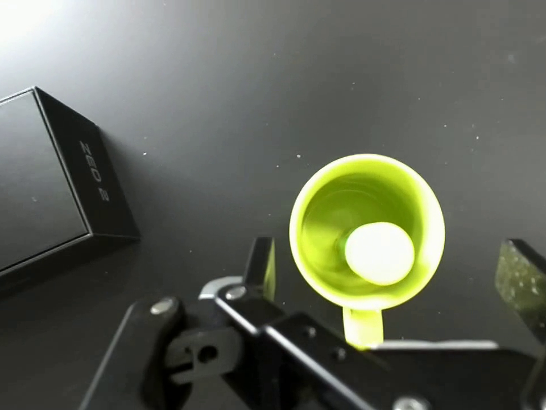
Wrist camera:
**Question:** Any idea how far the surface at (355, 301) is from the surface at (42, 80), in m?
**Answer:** Approximately 0.300 meters.

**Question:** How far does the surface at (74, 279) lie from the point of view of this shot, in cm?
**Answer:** Approximately 33.0 centimeters.

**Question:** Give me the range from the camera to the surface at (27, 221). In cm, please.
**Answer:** Approximately 25.8 centimeters.

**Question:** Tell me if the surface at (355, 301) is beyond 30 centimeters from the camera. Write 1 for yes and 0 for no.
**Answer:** 0

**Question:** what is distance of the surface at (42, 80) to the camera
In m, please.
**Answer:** Approximately 0.348 meters.

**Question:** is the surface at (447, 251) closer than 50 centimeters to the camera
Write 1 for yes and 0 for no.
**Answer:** 1

